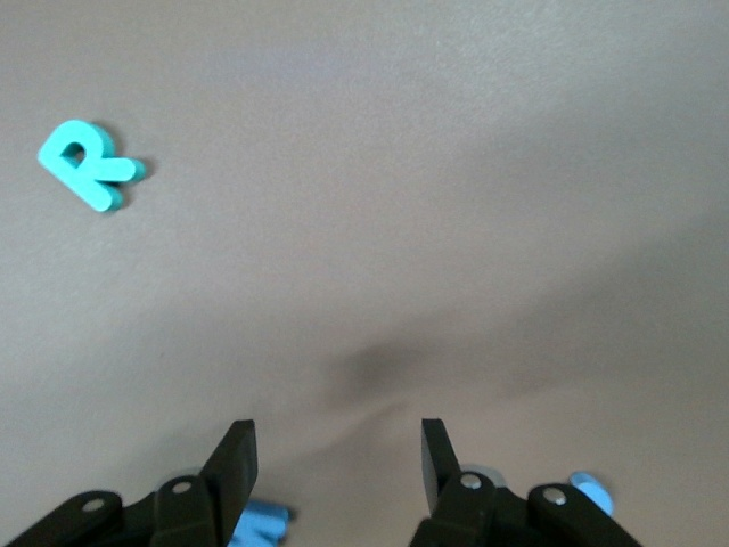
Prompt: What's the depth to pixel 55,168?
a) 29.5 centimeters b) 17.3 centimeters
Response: b) 17.3 centimeters

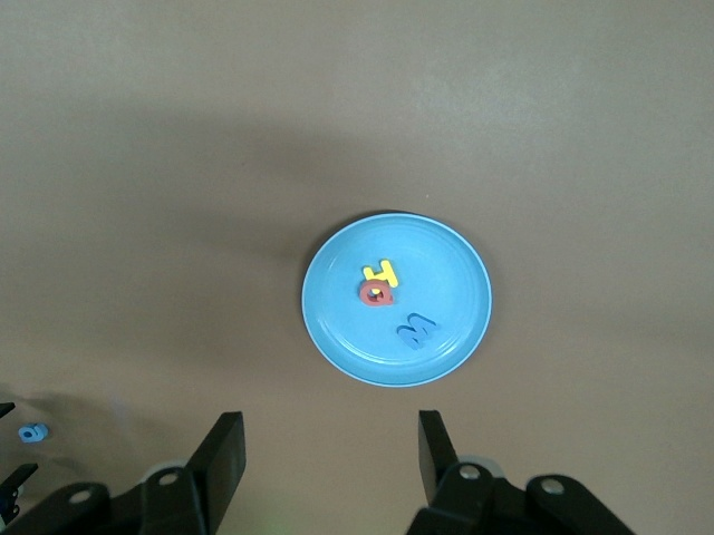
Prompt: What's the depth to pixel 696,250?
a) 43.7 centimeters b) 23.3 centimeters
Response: a) 43.7 centimeters

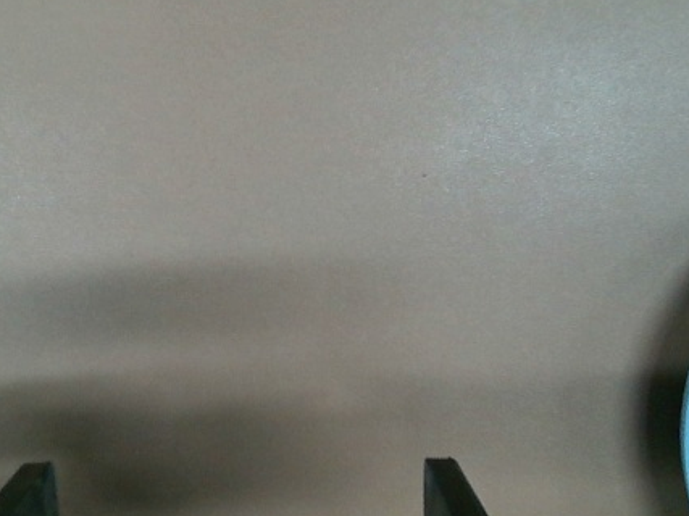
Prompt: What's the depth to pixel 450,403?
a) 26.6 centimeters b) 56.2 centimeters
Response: a) 26.6 centimeters

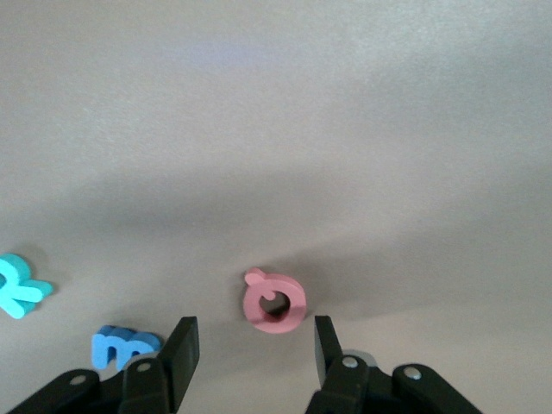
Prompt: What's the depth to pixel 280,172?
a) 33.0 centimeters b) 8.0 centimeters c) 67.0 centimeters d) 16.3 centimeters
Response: d) 16.3 centimeters

